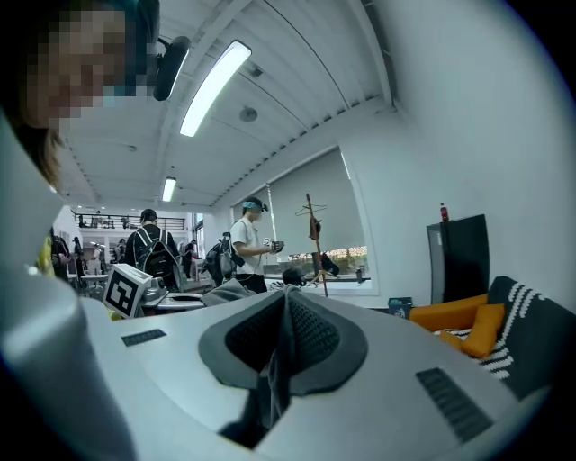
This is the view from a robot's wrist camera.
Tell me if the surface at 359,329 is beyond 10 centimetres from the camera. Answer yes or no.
No.
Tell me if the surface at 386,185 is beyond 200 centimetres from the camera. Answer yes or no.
No.
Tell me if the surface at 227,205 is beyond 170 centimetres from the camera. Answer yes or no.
Yes.
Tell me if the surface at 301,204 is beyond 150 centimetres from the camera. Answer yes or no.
Yes.
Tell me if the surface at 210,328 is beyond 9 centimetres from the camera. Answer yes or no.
No.
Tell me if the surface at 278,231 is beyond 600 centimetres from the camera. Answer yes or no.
No.
